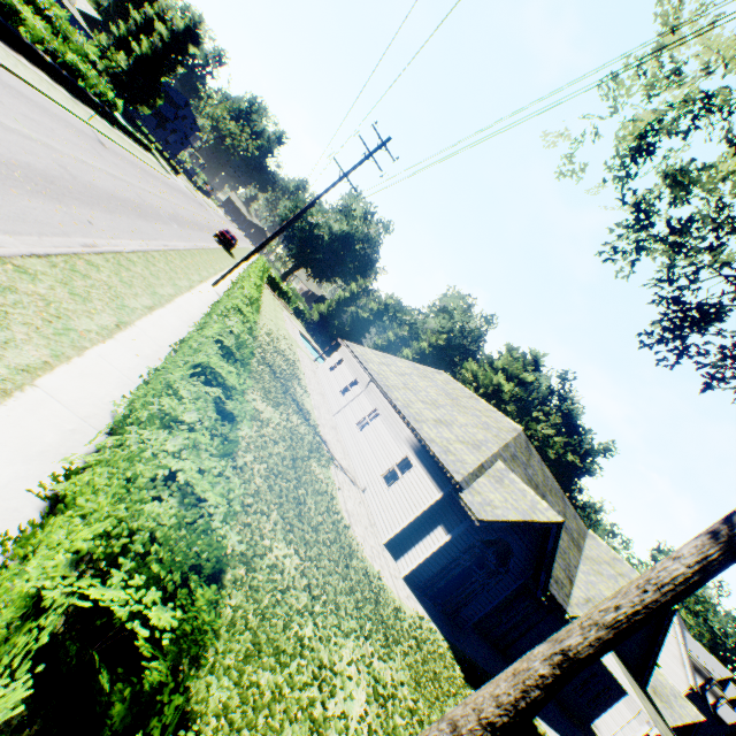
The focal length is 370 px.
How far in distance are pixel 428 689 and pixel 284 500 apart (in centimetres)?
527

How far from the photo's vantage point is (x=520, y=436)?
1914cm

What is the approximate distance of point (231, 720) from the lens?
157 inches

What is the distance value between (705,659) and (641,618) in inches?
1918

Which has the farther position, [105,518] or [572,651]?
[572,651]

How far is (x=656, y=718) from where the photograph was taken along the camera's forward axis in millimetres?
15250

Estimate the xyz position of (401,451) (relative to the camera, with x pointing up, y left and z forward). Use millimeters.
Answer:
(-3682, -1498, 16250)

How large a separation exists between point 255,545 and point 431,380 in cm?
2015

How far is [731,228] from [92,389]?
12.7 meters

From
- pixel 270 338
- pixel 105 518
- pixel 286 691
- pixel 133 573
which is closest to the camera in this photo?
pixel 105 518

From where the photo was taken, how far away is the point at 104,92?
27.9 meters

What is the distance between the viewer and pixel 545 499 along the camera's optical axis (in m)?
19.1

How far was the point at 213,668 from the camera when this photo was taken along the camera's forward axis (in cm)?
420

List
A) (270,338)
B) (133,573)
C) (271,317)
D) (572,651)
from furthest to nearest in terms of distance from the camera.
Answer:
(271,317), (270,338), (572,651), (133,573)

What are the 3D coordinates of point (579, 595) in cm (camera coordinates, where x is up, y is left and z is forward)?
(-1099, -1021, 1781)

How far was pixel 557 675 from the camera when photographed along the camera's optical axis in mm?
5617

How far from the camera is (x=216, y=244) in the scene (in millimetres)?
35031

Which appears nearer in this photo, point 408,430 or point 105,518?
point 105,518

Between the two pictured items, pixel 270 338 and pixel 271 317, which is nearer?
pixel 270 338

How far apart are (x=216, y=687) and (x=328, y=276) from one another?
68.6m

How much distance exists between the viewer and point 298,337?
1500 inches

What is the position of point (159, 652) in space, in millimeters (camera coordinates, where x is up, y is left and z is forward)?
(-1769, 1297, 2287)

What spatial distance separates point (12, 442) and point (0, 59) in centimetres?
2063
